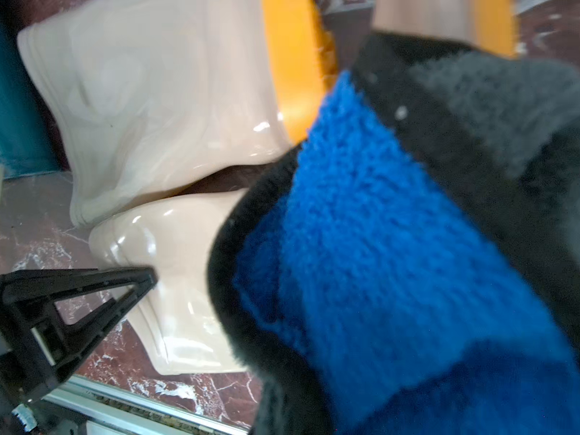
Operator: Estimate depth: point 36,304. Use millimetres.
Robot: 160 millimetres
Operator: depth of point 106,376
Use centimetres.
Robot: 31.5 centimetres
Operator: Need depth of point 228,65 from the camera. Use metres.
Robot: 0.145 metres
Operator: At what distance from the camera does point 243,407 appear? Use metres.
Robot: 0.260 metres
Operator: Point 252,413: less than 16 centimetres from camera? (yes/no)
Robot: No
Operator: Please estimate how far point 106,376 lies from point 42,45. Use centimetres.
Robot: 32.7 centimetres
